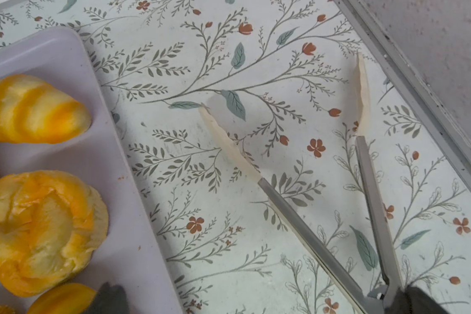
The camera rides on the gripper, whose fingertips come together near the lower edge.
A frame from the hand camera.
> What is the separation between the fingertips and the tray at pixel column 48, row 55?
Options: 35.0cm | 53.3cm
35.0cm
